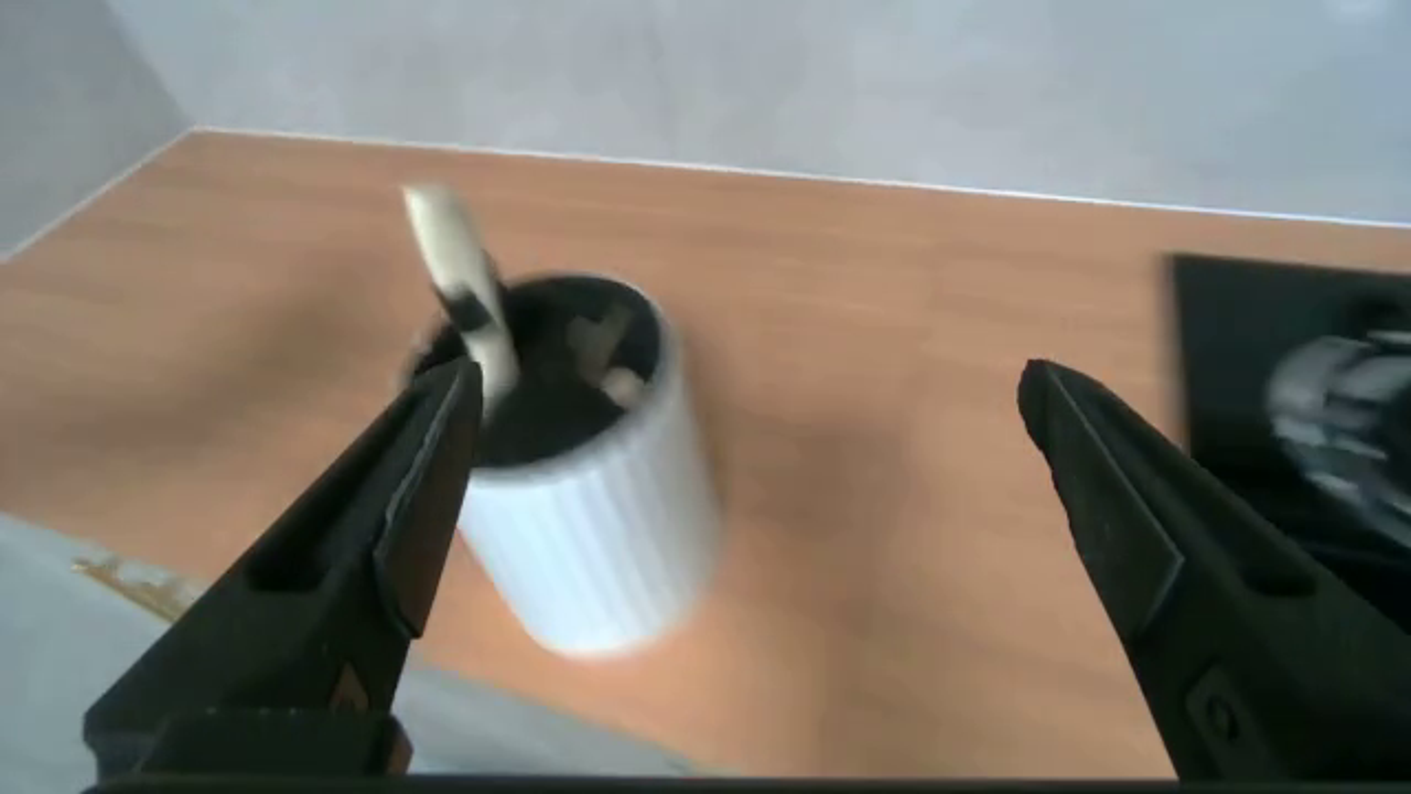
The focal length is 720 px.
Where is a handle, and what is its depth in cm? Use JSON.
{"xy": [450, 261], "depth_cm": 30.9}
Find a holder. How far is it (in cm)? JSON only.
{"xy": [583, 497], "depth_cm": 36.0}
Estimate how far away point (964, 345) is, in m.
0.59
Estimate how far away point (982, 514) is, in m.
0.49
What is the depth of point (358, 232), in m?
0.84
